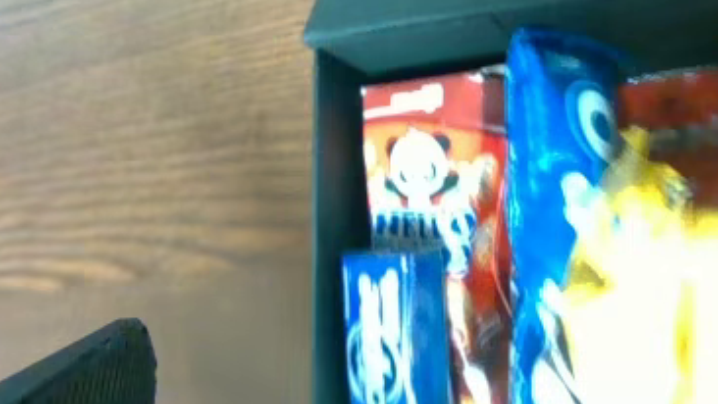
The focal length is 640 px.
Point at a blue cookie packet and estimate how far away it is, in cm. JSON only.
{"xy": [393, 283], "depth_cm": 23.0}
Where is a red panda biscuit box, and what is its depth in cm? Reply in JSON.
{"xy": [432, 116], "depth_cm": 25.6}
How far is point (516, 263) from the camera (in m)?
0.242
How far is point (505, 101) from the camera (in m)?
0.258
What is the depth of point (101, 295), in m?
0.386
